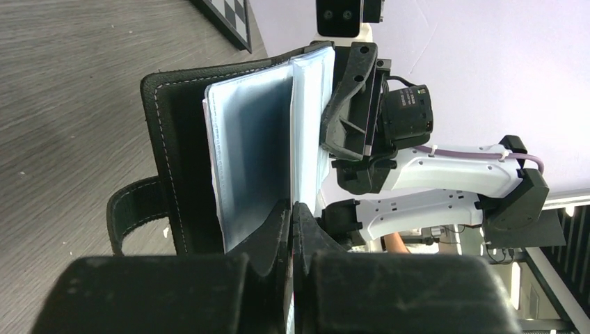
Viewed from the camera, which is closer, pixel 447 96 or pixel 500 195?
pixel 500 195

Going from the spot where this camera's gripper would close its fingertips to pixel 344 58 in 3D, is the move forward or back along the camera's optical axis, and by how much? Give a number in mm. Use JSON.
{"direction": "forward", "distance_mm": 116}

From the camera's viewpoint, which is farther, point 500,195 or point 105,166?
point 500,195

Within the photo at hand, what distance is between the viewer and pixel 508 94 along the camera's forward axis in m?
0.686

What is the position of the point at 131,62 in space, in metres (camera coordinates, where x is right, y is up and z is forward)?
(-0.162, 0.105, 0.296)

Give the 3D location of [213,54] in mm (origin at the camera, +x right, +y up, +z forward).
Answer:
(-124, 171, 452)

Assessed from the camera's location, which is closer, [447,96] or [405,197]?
[405,197]

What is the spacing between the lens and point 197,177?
12.0cm

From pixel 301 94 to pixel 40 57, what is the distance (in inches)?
8.19

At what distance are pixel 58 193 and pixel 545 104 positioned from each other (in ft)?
2.951

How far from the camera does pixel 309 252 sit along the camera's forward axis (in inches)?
3.17

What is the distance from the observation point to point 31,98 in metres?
0.203

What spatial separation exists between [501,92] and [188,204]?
2.595 feet

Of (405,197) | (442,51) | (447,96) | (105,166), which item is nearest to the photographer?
(105,166)

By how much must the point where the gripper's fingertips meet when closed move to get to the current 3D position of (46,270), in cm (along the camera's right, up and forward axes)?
(-15.8, -4.8, 4.4)

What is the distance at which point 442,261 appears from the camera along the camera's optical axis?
0.109ft

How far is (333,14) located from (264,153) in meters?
0.201

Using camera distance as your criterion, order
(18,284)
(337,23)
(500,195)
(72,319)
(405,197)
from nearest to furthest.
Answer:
(72,319), (18,284), (337,23), (500,195), (405,197)

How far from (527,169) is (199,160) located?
0.443 metres

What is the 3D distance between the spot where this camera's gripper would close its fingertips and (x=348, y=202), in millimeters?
431

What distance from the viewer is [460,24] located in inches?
24.78

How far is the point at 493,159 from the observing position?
405mm

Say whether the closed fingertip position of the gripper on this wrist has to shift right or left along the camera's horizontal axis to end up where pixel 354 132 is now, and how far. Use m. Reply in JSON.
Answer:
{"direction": "right", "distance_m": 0.053}

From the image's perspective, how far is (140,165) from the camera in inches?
11.15

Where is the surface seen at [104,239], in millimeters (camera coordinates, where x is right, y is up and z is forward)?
(-150, -56, 235)

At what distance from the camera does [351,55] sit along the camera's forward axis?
253mm

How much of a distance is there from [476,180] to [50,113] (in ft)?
1.540
